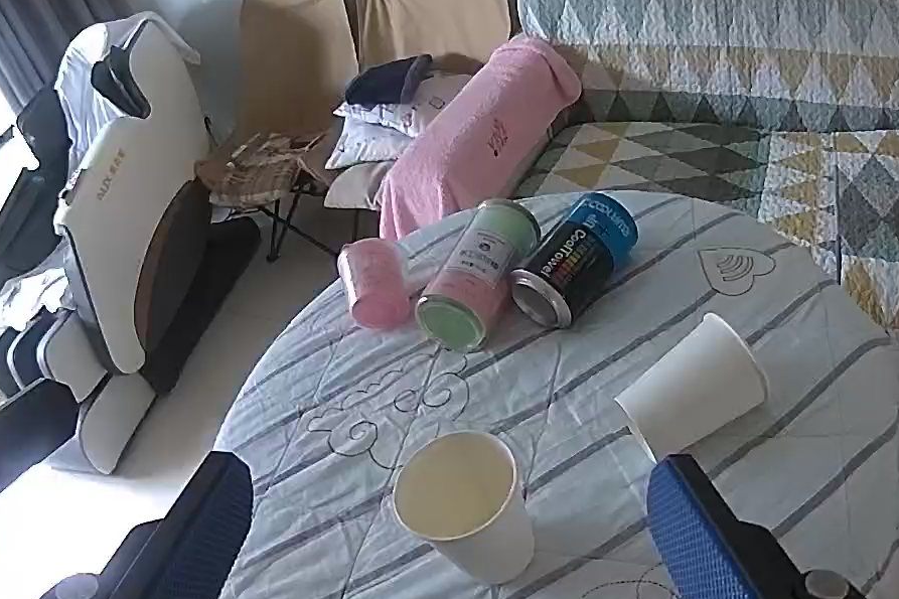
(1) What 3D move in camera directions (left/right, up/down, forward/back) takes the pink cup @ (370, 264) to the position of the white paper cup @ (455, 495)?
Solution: 0.077 m right; 0.145 m down; 0.247 m back.
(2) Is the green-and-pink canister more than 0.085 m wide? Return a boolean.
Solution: False
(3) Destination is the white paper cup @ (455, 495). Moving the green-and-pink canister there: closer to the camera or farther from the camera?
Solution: Closer.
